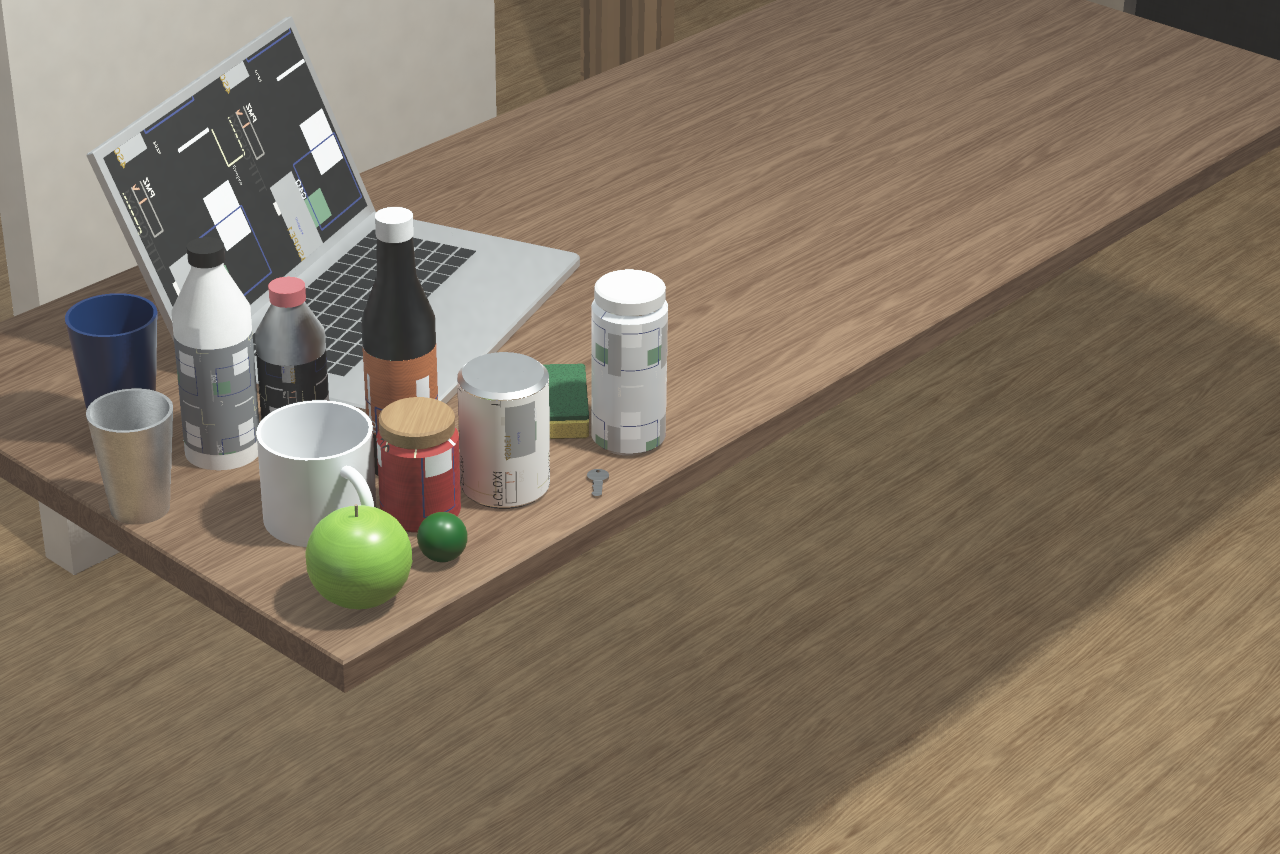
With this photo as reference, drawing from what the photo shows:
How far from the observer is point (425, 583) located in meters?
1.975

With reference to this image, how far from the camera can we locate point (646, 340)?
2.080m

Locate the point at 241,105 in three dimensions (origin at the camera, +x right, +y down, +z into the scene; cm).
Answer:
(-37.0, -29.8, 234.8)

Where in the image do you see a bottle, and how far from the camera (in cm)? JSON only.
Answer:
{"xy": [290, 349], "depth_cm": 208.0}

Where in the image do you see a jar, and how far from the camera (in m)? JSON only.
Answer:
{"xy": [418, 460], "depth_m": 1.994}

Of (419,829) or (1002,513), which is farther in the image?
(1002,513)

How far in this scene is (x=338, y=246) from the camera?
2439 mm

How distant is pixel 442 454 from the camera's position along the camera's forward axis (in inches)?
78.75

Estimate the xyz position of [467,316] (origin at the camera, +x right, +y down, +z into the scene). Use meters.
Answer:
(-0.158, -0.101, 2.322)

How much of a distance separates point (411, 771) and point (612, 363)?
1110 mm

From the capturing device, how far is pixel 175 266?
2236 millimetres

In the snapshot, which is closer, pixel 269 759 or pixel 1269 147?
pixel 1269 147

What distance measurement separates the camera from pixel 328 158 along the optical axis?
245.2 cm

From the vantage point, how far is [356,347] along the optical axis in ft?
7.441

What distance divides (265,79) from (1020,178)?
2.573 feet

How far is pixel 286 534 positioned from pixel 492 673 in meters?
1.243

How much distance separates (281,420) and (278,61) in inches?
19.74

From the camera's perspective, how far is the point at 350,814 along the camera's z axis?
2.994m
